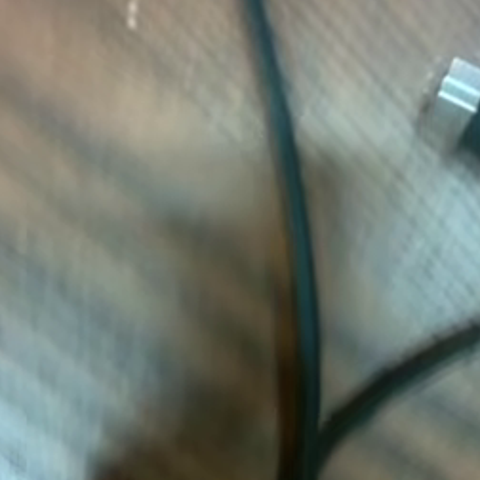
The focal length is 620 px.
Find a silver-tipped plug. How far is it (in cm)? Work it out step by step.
Pixel: (450, 107)
Edges: (430, 142), (474, 64)
Size in pixels = √((474 - 430)² + (142 - 64)²) = 90 px
Real size ≈ 1.4 cm
Distance from the camera = focal length · real size / size in pixels = 620 · 1.4 / 90 = 9.6 cm
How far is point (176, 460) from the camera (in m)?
0.108
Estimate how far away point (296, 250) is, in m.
0.103
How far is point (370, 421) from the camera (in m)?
0.106
